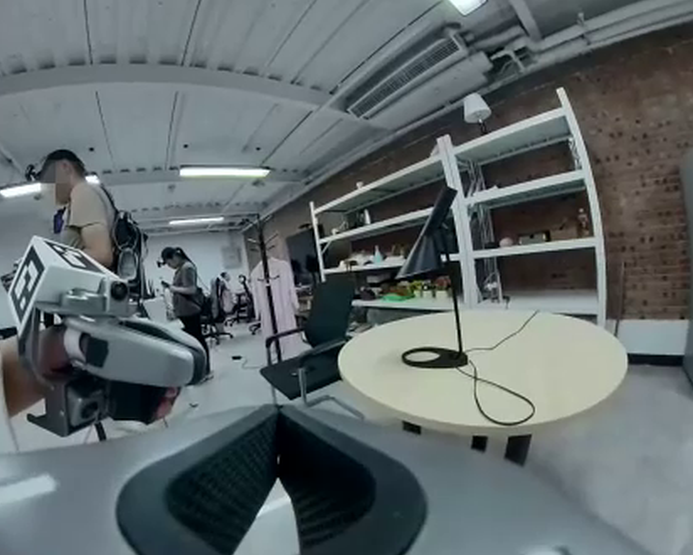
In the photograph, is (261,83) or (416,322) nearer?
(416,322)

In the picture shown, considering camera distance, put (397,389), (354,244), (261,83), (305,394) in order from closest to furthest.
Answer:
1. (397,389)
2. (305,394)
3. (261,83)
4. (354,244)

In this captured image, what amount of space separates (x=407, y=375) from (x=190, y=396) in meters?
2.238

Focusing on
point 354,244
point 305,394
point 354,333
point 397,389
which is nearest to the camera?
point 397,389

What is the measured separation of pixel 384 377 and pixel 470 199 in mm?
1717

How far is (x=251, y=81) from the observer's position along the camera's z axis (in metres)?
1.790

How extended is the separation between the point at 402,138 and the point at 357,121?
62.0 centimetres

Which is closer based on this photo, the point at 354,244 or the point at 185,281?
the point at 185,281

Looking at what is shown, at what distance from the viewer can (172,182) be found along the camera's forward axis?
3.280 meters

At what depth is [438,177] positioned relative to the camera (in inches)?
104.52

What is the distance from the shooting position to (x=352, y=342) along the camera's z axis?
1047mm

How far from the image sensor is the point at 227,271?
476.6 centimetres

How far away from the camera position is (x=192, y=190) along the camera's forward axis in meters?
3.797

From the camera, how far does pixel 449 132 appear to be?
97.52 inches

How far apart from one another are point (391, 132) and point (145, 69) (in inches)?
102.15

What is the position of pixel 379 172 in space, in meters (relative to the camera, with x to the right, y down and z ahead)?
(0.465, -1.374, 3.292)

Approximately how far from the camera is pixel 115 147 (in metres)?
1.965

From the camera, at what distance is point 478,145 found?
5.903 ft

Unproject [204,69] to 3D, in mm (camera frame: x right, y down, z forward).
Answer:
(-1041, -1736, 1516)

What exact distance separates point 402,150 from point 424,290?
1.672 meters

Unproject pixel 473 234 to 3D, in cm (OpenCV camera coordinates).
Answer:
(121.0, -40.1, 239.3)

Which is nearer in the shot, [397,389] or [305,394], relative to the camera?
[397,389]

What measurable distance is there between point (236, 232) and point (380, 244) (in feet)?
10.226
